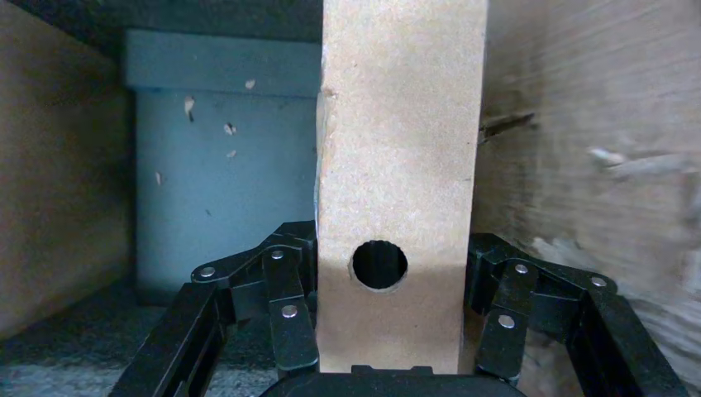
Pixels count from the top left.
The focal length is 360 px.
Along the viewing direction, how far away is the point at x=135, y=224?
293 mm
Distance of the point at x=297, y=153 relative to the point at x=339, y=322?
190 mm
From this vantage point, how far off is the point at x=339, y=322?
123 mm
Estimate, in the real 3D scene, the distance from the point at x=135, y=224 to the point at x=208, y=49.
153 mm
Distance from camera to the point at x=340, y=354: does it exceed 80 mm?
Yes
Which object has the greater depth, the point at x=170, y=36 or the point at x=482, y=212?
The point at x=170, y=36
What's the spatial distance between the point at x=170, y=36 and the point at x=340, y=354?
247 mm
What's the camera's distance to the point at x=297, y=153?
290 mm
